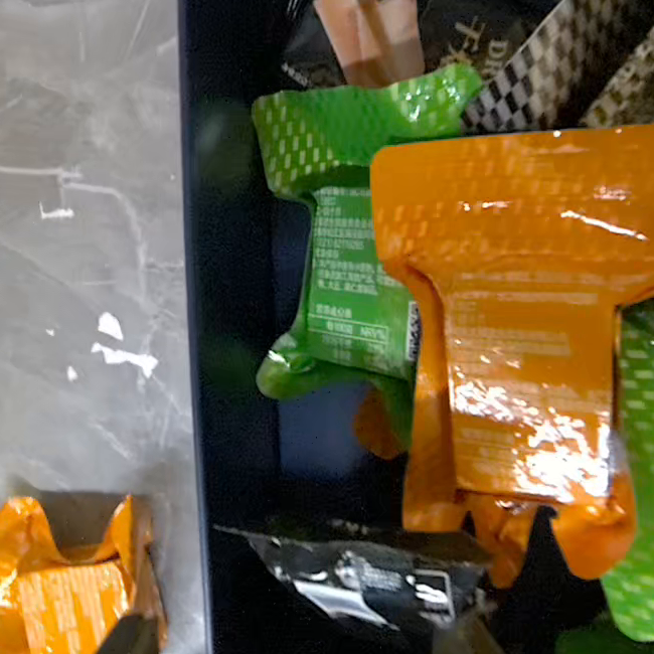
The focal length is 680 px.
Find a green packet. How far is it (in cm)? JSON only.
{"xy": [347, 339], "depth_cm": 17.2}
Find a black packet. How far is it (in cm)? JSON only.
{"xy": [394, 582], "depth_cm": 13.8}
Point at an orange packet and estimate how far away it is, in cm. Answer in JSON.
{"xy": [58, 595], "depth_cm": 21.4}
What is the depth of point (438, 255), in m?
0.148
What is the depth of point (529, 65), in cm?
14.2
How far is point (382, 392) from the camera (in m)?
0.173
